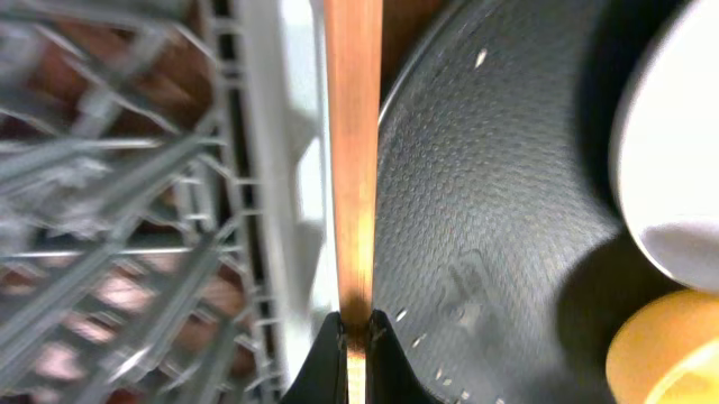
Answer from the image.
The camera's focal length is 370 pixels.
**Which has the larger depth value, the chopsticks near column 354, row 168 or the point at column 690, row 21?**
the point at column 690, row 21

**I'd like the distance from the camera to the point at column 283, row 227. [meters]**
0.184 m

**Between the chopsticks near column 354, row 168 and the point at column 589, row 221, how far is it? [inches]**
7.3 in

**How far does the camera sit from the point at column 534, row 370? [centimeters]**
24.3 cm

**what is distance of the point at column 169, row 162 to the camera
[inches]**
5.6 in

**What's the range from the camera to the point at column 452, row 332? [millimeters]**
229 mm

